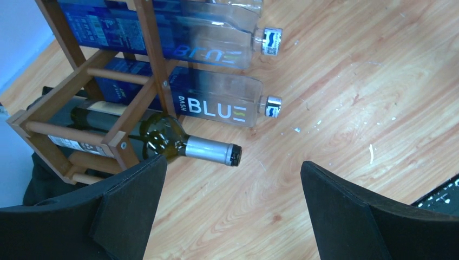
To line up with the rack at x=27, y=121, the gripper must shift left.
The fingertips would come level with the rack after a forward move of 83 mm.
